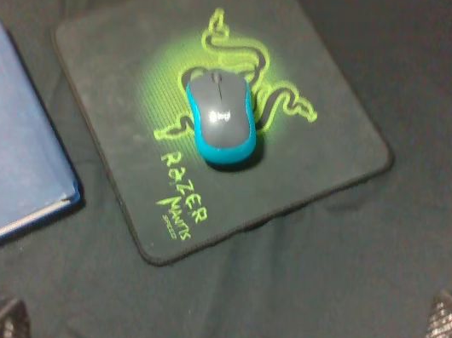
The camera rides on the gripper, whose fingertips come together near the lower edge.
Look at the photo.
Query: Is the gap between the fingertips and the notebook at pixel (6, 177) smaller than 0.92 m?
Result: Yes.
Query: Looking down the gripper's axis, how far ahead of the tips is the mouse at pixel (218, 93)?
Result: 0.363 m.
